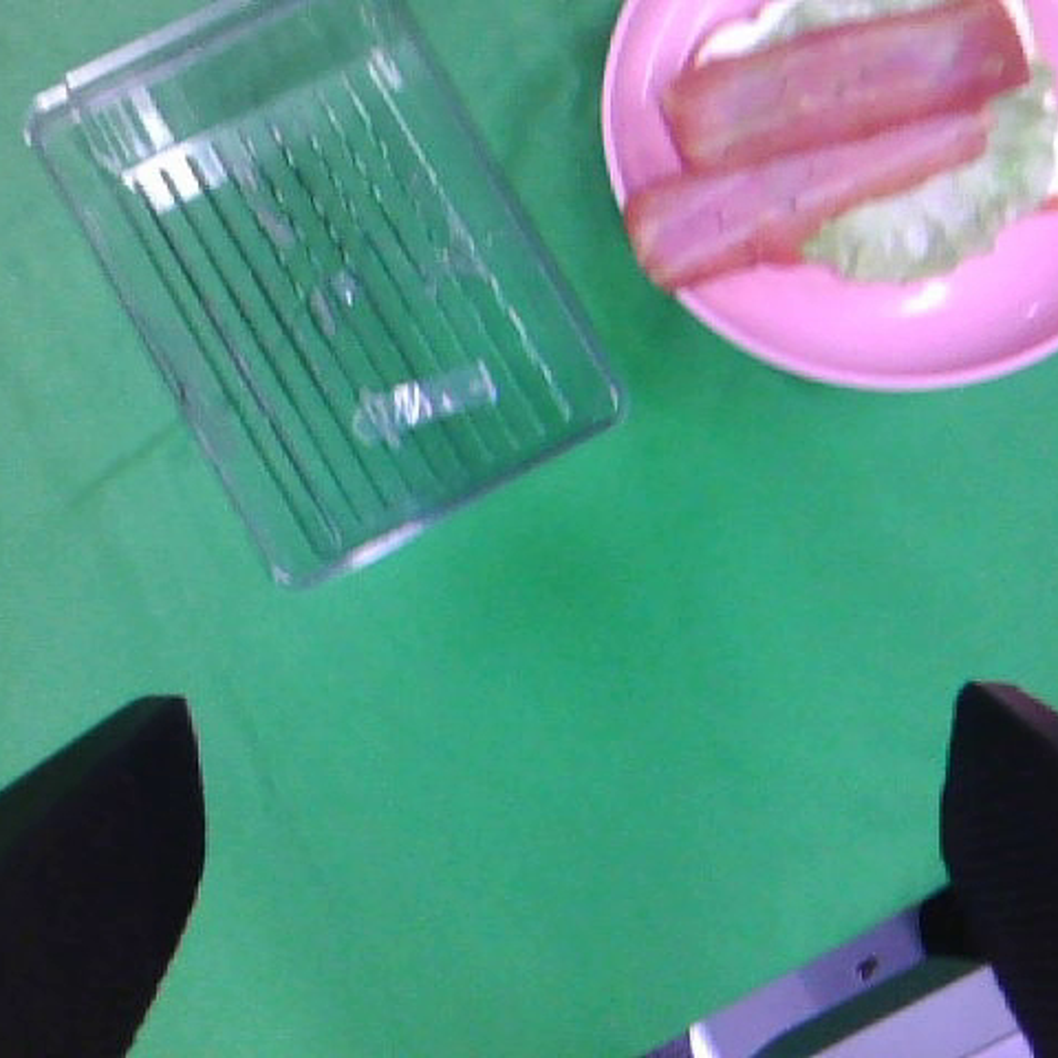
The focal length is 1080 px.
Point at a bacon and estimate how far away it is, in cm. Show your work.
Location: (847, 82)
Edge pixels: (668, 120), (1021, 44)
Apparent size = √((1021 - 668)² + (120 - 44)²) = 361 px
True size ≈ 12.8 cm
Depth = focal length · true size / apparent size = 1080 · 12.8 / 361 = 38.3 cm
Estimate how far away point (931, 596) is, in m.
0.407
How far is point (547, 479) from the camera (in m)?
0.409
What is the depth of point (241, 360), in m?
0.411
